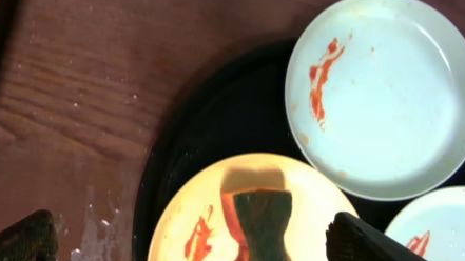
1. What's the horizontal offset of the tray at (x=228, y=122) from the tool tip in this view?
right: 0.033 metres
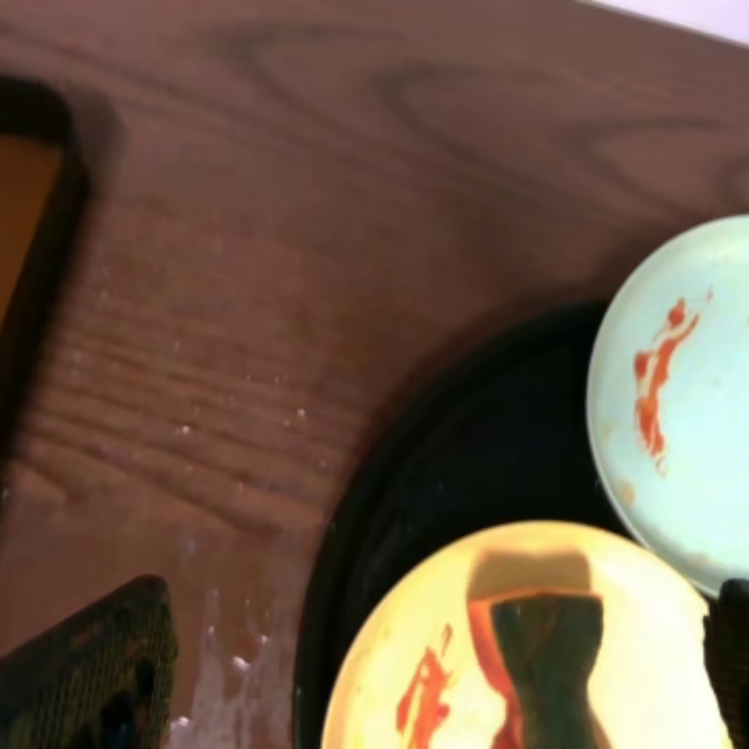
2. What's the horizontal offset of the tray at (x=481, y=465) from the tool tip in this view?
right: 0.019 metres
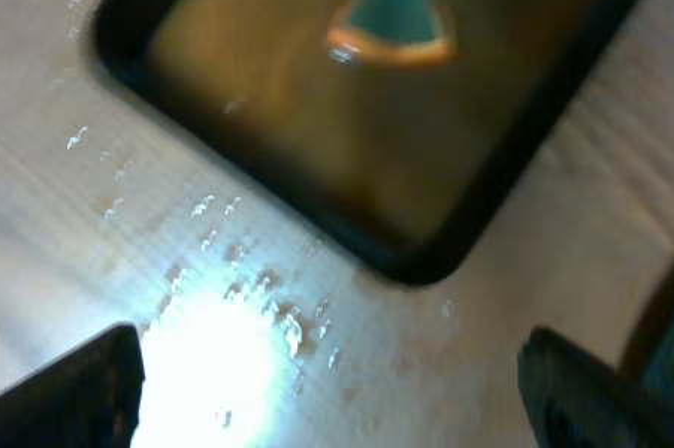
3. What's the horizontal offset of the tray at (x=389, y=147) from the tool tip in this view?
right: 0.029 metres
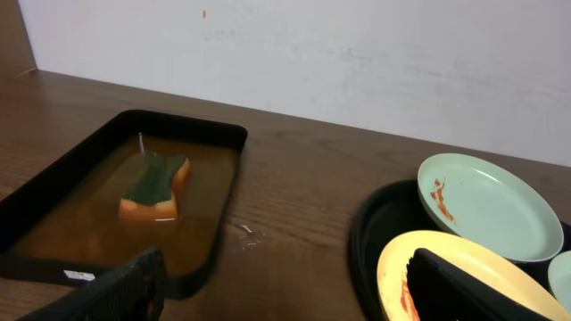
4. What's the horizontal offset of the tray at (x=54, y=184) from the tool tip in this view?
left: 0.242 metres
